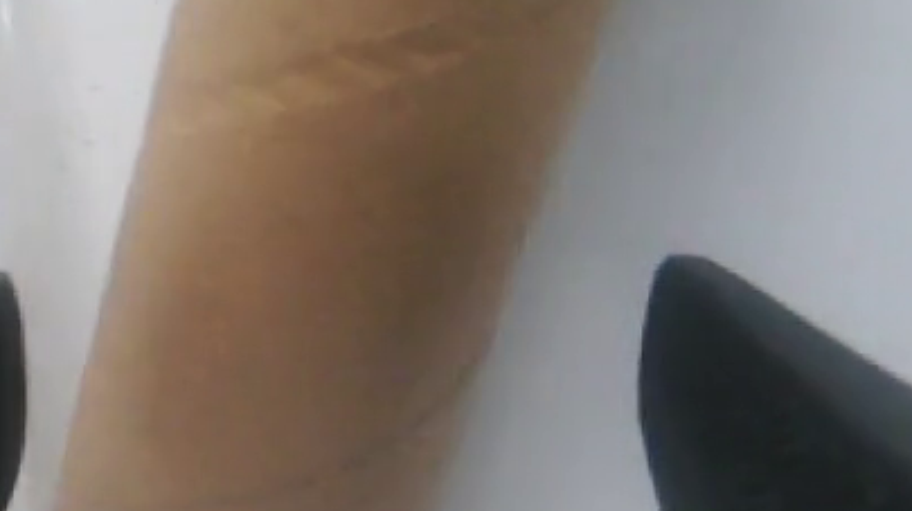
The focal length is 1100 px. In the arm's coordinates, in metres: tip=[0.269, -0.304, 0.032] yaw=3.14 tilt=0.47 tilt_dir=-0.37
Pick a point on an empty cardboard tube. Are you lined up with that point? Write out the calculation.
Empty cardboard tube: at (381, 127)
Where the gripper would land: (348, 393)
Error right in the image ≈ 0.004 m
Error up in the image ≈ 0.030 m
Image right, in the arm's axes = (cos(yaw), sin(yaw)) = (cos(3.14), sin(3.14)) = (-1.000, 0.002)
Image up, in the arm's axes = (-sin(yaw), cos(yaw)) = (-0.002, -1.000)
Move = error right * image right + error up * image up = 0.004 * (-1.000, 0.002) + 0.030 * (-0.002, -1.000) = (-0.004, -0.030) m
Goal = tip + move = (0.269, -0.304) + (-0.004, -0.030) = (0.265, -0.334) m
Length of the move = sqrt((-0.004)^2 + (-0.030)^2) = 0.030 m
Lined up (within 0.02 m)? 0.030 >= 0.02, so no
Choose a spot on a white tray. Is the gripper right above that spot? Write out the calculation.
White tray: at (834, 12)
Where the gripper would land: (348, 393)
Error right in the image ≈ 0.043 m
Error up in the image ≈ 0.038 m
Image right, in the arm's axes = (cos(yaw), sin(yaw)) = (cos(3.14), sin(3.14)) = (-1.000, 0.002)
Image up, in the arm's axes = (-sin(yaw), cos(yaw)) = (-0.002, -1.000)
Move = error right * image right + error up * image up = 0.043 * (-1.000, 0.002) + 0.038 * (-0.002, -1.000) = (-0.043, -0.038) m
Goal = tip + move = (0.269, -0.304) + (-0.043, -0.038) = (0.226, -0.342) m
Length of the move = sqrt((-0.043)^2 + (-0.038)^2) = 0.057 m
Lined up (within 0.02 m)? 0.057 >= 0.02, so no
